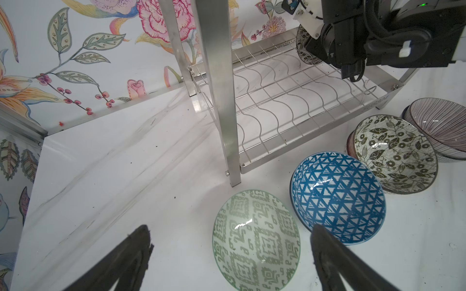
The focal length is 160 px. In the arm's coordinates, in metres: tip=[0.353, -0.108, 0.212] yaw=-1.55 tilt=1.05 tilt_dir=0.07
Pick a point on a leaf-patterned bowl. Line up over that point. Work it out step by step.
Leaf-patterned bowl: pixel (256, 243)
Going straight down, the gripper lands at: (239, 248)
Error right in the picture ≈ 0.028 m
Error up in the picture ≈ 0.006 m
Picture right, in the arm's axes = (cos(yaw), sin(yaw)) = (cos(-1.55), sin(-1.55)) = (0.021, -1.000)
Picture up, in the arm's axes = (-sin(yaw), cos(yaw)) = (1.000, 0.021)
Move = error right × picture right + error up × picture up = 0.028 × (0.021, -1.000) + 0.006 × (1.000, 0.021) = (0.007, -0.028) m
New position = tip + move = (0.353, -0.108) + (0.007, -0.028) = (0.360, -0.136) m
Distance to move = √(0.007² + (-0.028)²) = 0.029 m
Lined up already (within 0.02 m)? 0.029 ≥ 0.02, so no
